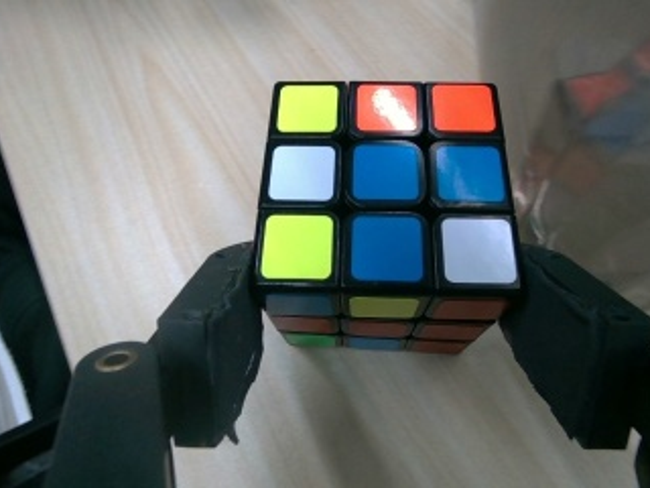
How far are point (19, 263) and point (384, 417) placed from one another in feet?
0.653

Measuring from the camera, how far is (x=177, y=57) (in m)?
0.200

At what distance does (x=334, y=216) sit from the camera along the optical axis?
8.6cm

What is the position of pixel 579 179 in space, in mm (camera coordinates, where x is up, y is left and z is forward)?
(23, -93, 157)

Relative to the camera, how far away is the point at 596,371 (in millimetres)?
65

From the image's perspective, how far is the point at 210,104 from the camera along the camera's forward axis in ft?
0.612

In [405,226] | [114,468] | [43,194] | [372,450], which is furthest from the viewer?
[43,194]

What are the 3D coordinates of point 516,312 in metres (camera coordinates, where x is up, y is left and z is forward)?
(-0.013, -0.038, 0.085)

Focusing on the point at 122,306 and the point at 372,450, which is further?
the point at 122,306

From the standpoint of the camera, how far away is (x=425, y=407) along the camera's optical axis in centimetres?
13.0

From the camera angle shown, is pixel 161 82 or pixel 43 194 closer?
pixel 43 194

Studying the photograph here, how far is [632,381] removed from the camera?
0.210 ft

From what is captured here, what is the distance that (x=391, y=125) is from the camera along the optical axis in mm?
92

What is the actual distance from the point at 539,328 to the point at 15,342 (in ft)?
0.682

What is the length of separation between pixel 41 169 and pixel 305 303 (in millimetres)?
149

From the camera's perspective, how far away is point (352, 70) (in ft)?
0.619

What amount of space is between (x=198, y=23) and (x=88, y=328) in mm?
145

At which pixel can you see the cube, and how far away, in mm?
[384, 173], 88 mm
